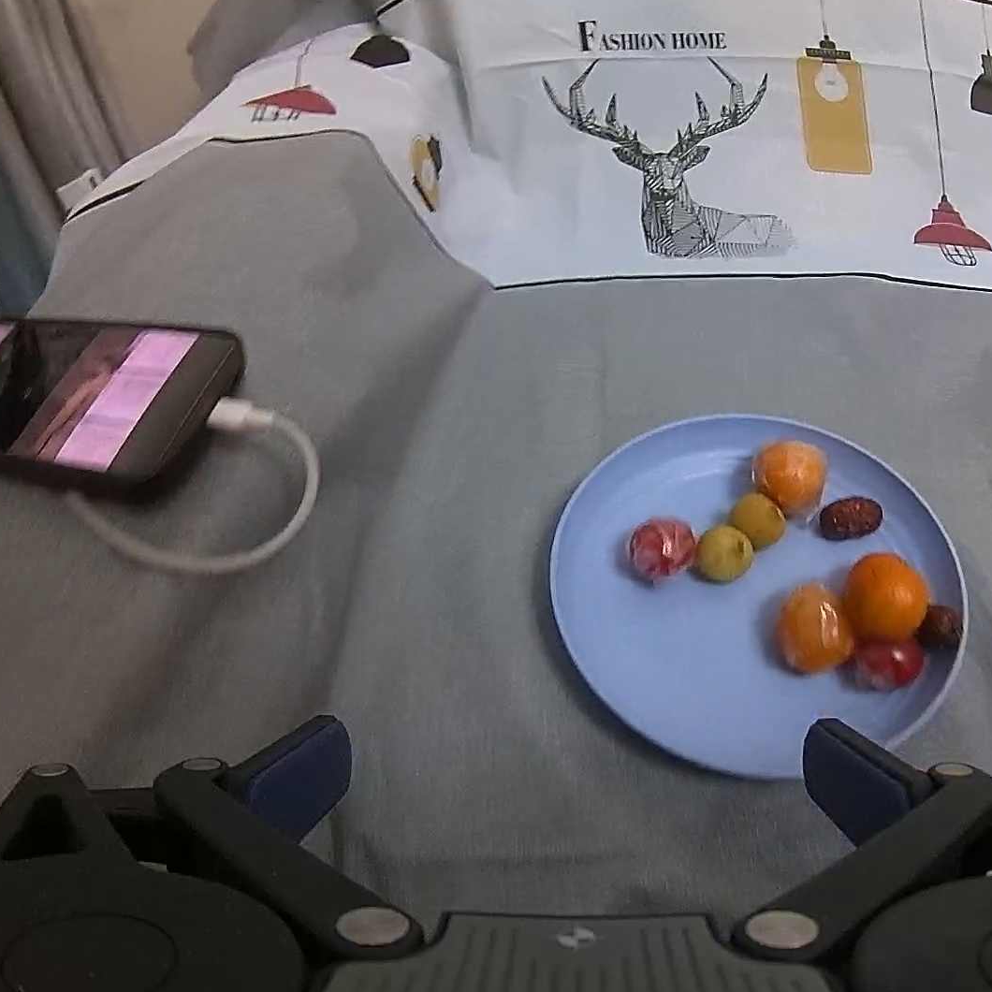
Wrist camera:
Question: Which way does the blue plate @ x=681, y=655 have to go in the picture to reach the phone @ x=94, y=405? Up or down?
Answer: up

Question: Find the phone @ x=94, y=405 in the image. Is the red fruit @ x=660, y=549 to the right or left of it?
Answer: right

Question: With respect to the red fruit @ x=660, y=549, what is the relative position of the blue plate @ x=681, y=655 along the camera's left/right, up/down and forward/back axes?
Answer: right by 0.9 cm, down by 4.8 cm, back by 0.8 cm

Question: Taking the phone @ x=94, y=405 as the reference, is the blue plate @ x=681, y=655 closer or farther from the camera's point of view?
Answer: farther

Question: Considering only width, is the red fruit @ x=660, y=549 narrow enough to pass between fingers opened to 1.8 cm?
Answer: no

